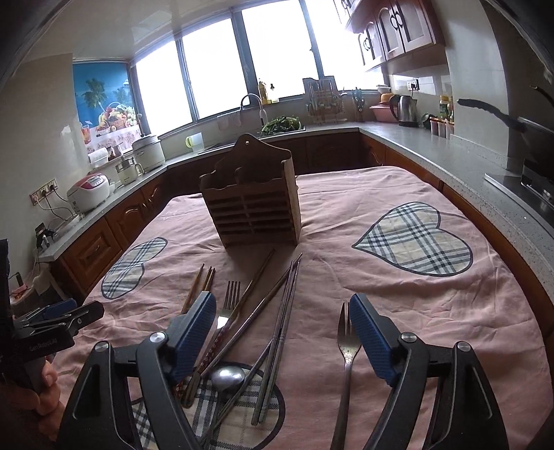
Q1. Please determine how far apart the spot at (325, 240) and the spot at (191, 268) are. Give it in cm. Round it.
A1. About 23 centimeters

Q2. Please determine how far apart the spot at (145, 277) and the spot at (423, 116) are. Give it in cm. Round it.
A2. About 159 centimeters

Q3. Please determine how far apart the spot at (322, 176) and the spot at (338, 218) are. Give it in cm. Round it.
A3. About 26 centimeters

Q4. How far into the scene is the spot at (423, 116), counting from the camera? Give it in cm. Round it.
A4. About 98 centimeters

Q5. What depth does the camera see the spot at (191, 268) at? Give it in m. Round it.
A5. About 0.35 meters

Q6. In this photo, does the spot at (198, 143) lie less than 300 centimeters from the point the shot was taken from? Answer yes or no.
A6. Yes

